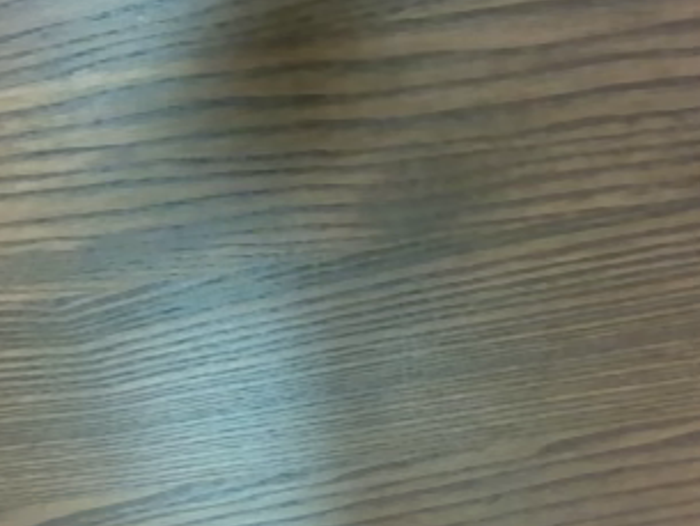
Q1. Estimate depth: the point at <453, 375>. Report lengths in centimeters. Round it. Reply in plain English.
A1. About 28 centimetres from the camera.

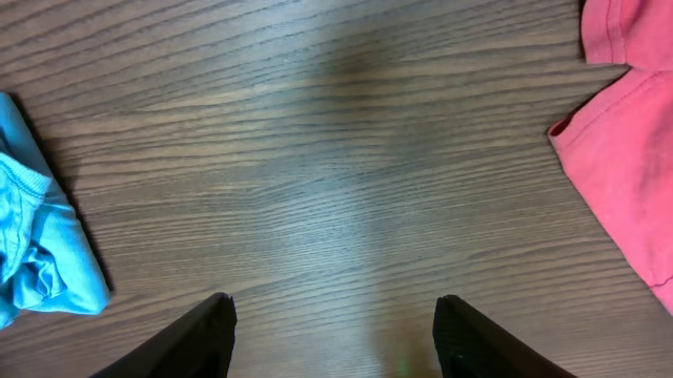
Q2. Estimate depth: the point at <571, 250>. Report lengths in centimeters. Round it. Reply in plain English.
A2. About 28 centimetres from the camera.

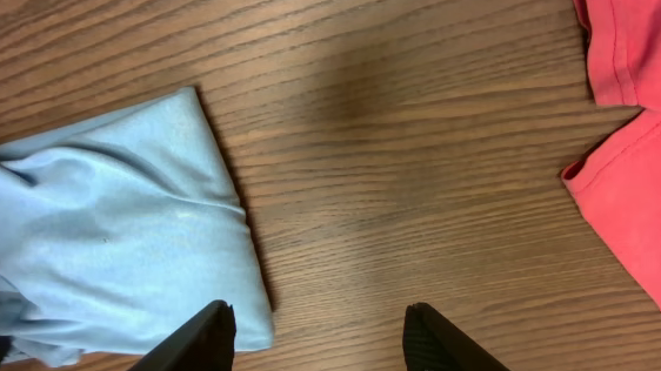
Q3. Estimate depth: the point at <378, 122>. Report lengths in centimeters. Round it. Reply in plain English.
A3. About 24 centimetres from the camera.

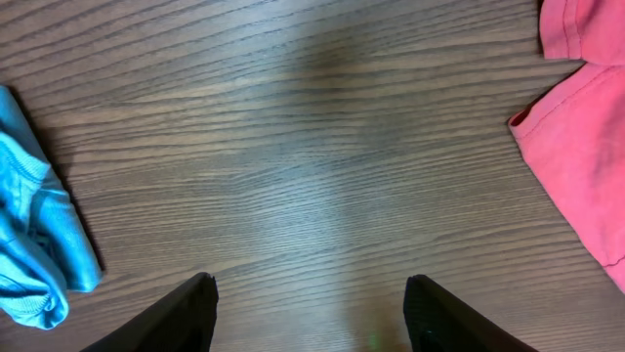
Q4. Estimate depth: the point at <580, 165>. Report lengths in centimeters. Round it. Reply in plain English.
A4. About 24 centimetres from the camera.

